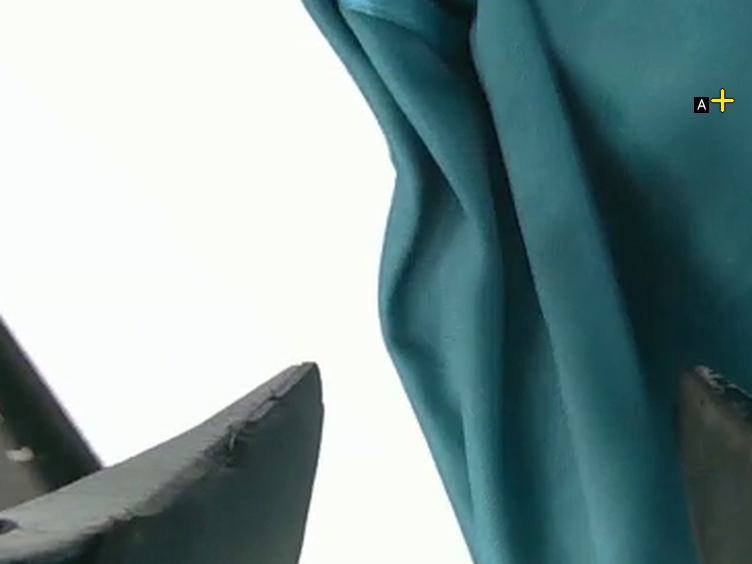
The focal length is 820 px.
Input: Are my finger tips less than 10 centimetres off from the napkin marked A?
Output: yes
